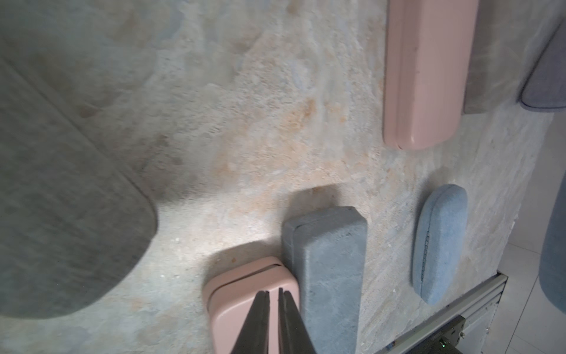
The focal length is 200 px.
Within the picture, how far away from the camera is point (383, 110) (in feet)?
0.587

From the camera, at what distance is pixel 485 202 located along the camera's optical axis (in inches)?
12.81

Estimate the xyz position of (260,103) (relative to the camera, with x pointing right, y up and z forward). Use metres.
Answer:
(-0.010, 0.051, 0.132)

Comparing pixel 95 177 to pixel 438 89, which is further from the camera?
pixel 438 89

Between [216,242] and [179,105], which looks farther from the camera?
[216,242]

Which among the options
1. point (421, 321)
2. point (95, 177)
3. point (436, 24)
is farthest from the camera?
point (421, 321)

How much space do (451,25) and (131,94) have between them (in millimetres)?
219

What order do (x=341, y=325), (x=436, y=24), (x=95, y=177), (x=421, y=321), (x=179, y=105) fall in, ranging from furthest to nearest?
(x=421, y=321), (x=341, y=325), (x=436, y=24), (x=179, y=105), (x=95, y=177)

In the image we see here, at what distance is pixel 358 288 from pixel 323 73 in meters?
0.170

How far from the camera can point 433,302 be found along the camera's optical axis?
0.269 meters

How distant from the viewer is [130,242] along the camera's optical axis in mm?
89

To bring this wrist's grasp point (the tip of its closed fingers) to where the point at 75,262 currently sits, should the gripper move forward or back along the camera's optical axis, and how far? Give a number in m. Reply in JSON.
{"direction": "back", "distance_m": 0.019}

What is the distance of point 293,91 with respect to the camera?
0.139 metres

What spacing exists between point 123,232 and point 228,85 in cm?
9.2

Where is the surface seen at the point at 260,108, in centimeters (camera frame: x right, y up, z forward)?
(-1.0, 4.8, 13.3)

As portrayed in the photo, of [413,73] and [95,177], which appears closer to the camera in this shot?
[95,177]

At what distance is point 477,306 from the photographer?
42.8 centimetres

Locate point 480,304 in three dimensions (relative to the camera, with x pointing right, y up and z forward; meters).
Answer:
(0.456, -0.244, 0.434)

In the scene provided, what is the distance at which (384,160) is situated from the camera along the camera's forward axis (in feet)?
0.645

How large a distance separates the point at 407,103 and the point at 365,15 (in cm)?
7.0

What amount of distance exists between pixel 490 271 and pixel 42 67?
2.318ft

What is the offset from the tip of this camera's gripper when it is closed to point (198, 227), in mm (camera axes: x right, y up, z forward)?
(-52, 24, 40)

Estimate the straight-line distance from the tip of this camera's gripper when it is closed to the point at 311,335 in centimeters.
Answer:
9.8

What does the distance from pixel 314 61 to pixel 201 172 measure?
10.7 cm

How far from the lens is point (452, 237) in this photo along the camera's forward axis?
0.742ft

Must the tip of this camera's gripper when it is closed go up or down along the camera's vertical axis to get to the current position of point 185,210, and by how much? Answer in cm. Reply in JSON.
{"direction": "up", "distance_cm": 3.5}

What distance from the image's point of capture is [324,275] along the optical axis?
0.151m
